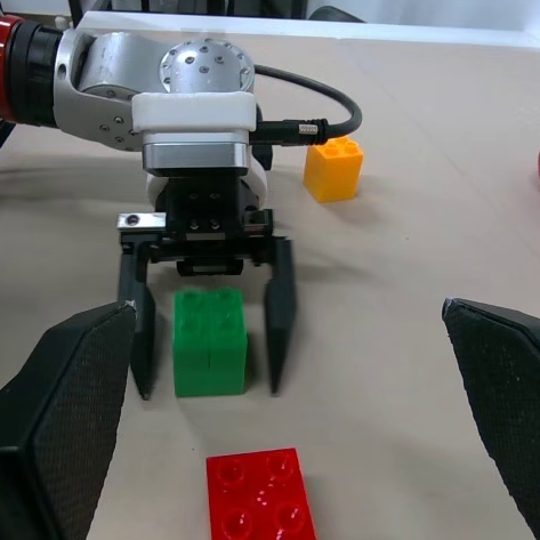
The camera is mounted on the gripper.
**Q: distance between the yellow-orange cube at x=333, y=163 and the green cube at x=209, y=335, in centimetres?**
about 18.6 centimeters

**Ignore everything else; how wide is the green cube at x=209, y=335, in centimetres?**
about 3.2 centimeters

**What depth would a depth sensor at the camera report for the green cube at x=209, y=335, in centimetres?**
about 19.8 centimeters

